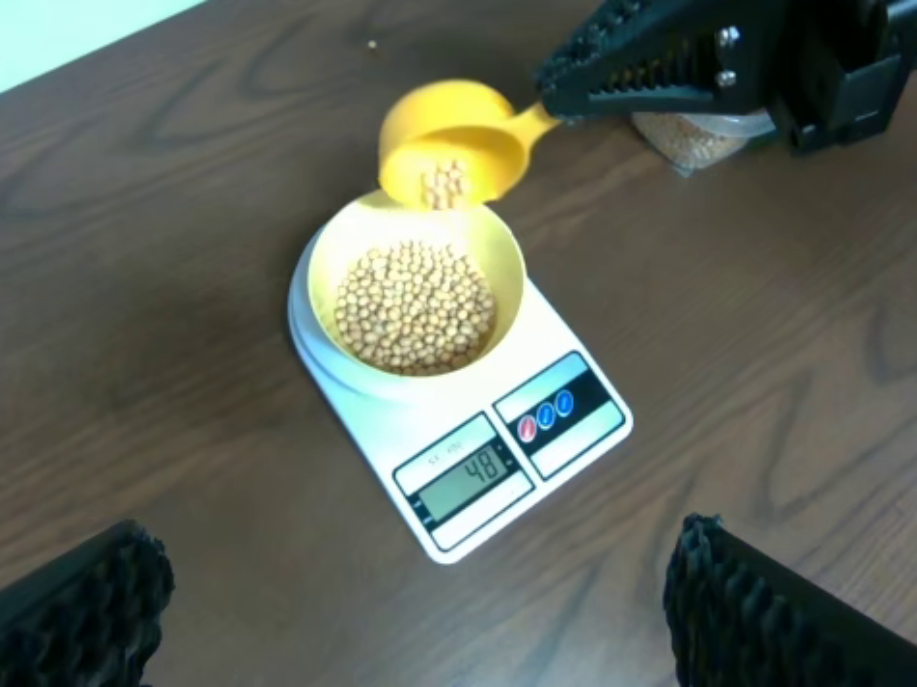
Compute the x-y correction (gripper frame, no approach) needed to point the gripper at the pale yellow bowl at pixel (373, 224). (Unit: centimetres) left: 3.1 centimetres; down: 3.2 centimetres
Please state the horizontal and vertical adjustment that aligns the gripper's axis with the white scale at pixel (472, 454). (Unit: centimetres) right: 2.8 centimetres; down: 15.3 centimetres
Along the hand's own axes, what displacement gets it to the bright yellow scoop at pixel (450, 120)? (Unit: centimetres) right: 1.0 centimetres; up: 4.2 centimetres; forward: 18.4 centimetres
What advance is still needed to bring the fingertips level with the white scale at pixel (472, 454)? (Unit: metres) approximately 0.235 metres
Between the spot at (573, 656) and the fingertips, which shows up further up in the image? the fingertips
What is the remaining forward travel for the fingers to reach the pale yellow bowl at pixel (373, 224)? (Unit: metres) approximately 0.300 metres
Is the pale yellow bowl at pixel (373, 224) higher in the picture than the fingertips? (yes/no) yes
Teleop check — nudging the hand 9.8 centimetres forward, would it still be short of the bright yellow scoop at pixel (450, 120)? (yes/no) yes
